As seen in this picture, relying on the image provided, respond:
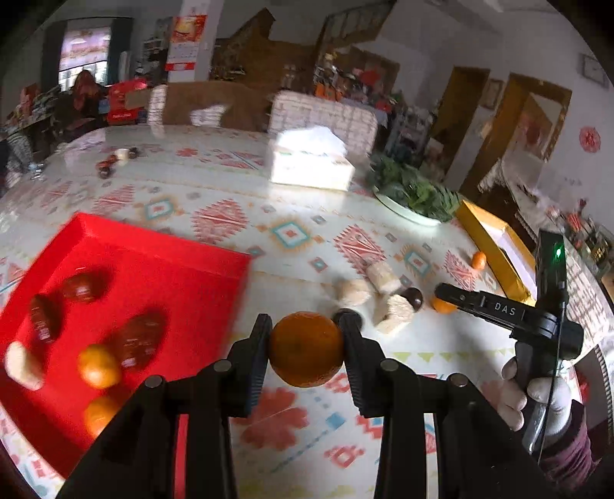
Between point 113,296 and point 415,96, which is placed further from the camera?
point 415,96

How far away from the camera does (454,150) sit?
2.51m

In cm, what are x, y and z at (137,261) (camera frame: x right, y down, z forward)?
(-17.1, 0.3, 19.6)

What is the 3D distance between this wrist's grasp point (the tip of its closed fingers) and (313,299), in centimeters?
9.6

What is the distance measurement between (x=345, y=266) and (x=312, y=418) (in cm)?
17.1

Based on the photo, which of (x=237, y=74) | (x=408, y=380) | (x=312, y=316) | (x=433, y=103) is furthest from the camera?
(x=433, y=103)

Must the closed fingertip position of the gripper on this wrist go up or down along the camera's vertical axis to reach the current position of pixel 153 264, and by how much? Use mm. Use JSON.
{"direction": "up", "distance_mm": 29}

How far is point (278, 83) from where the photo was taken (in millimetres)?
2771

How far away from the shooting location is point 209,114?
0.69 m

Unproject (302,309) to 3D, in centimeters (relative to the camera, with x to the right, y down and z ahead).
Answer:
(-0.3, 4.7, 21.4)

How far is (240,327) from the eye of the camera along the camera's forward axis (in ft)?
0.61

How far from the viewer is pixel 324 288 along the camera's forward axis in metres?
0.24

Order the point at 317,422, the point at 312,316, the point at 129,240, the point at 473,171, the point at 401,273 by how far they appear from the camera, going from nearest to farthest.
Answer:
the point at 312,316 < the point at 317,422 < the point at 129,240 < the point at 401,273 < the point at 473,171

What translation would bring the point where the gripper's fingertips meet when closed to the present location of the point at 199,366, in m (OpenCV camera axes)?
(-0.079, 0.045, 0.019)

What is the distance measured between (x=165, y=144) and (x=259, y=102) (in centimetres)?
44.3

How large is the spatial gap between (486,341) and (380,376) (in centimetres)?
27.4

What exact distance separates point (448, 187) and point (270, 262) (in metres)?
3.17

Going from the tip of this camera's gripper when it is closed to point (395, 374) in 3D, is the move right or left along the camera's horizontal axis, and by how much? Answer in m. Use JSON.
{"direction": "right", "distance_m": 0.030}

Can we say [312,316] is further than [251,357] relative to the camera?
Yes

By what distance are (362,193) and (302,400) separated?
0.38 meters

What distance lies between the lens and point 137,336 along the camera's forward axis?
0.13 m

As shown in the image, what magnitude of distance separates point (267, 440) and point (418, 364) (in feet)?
0.50

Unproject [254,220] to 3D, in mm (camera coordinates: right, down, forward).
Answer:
(-65, -48, 291)

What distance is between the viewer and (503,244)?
48.3 cm

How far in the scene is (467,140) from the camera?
222.2 centimetres

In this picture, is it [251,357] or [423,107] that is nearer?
[251,357]

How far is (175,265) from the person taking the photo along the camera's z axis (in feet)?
0.68
